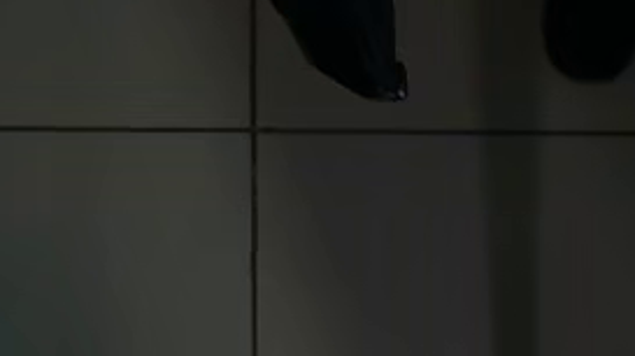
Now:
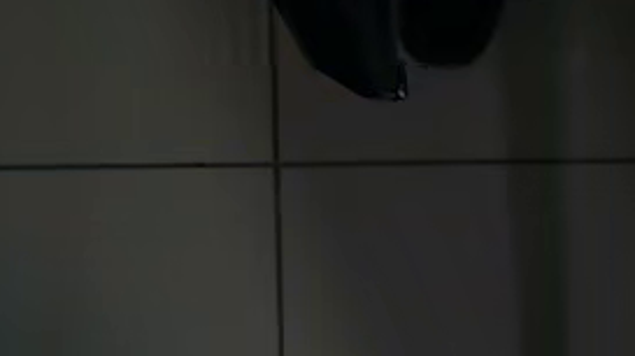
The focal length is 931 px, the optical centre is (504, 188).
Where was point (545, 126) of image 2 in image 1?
[521, 97]
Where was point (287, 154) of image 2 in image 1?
[264, 120]
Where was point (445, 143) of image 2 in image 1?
[420, 112]
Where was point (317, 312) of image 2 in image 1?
[291, 277]
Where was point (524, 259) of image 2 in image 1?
[497, 230]
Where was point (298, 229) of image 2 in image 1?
[274, 194]
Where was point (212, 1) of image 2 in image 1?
out of view
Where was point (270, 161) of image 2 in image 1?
[248, 127]
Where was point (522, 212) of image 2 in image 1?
[496, 183]
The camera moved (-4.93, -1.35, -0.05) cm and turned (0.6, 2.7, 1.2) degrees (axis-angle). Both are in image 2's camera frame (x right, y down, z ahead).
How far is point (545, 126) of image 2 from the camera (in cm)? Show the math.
Match in image 1: (521, 97)
Lens distortion: small
Corrected for the turn = (521, 97) rotated by (-0.6, -2.7, -1.2) degrees = (475, 107)
Shift in x = 475 - 545 = -70 px
Pixels from centre = 475 - 504 = -29 px
Depth = (focal length * move right - pixels from centre * move ahead) / shift = (931 * (-4.93) - (-29) * (-0.05)) / (-70) = (-4589.83 - 1.45) / (-70) = -4591.28 / (-70) = 65.6 cm
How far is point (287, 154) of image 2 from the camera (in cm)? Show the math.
Match in image 1: (264, 120)
Lens distortion: small
Corrected for the turn = (264, 120) rotated by (-0.6, -2.7, -1.2) degrees = (215, 135)
Shift in x = 215 - 287 = -72 px
Pixels from centre = 215 - 504 = -289 px
Depth = (focal length * move right - pixels from centre * move ahead) / shift = (931 * (-4.93) - (-289) * (-0.05)) / (-72) = (-4589.83 - 14.45) / (-72) = -4604.28 / (-72) = 63.9 cm
